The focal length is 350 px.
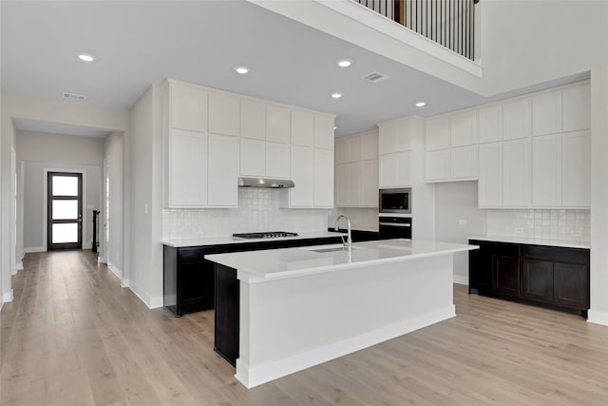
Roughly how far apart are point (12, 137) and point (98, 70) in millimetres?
2388

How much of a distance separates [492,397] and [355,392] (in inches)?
36.4

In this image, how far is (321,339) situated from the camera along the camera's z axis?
3004 mm

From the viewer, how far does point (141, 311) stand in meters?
4.35

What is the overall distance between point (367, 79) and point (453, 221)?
3.04 meters

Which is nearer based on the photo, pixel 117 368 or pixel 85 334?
pixel 117 368

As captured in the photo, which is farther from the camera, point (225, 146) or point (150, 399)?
point (225, 146)

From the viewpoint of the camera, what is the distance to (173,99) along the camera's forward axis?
171 inches

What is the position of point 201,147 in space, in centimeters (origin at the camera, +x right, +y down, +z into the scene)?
(-133, -72, 459)

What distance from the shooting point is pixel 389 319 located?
354cm

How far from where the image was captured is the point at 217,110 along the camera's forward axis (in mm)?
4684

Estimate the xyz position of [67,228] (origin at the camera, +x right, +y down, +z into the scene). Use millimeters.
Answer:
(-6516, 708, 9719)

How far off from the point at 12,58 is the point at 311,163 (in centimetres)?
386

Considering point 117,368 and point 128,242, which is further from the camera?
point 128,242

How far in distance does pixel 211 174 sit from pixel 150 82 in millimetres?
1355

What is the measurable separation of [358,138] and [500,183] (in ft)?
9.69

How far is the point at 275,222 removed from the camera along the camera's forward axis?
5.71 m

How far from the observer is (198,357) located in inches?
119

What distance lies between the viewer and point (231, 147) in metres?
4.85

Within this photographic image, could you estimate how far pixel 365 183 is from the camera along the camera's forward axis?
7.06m

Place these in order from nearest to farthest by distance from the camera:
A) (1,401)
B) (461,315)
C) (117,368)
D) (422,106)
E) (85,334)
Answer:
1. (1,401)
2. (117,368)
3. (85,334)
4. (461,315)
5. (422,106)

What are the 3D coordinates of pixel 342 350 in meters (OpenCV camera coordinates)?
(0.34, 1.30, 3.10)

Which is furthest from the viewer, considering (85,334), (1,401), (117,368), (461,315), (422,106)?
(422,106)
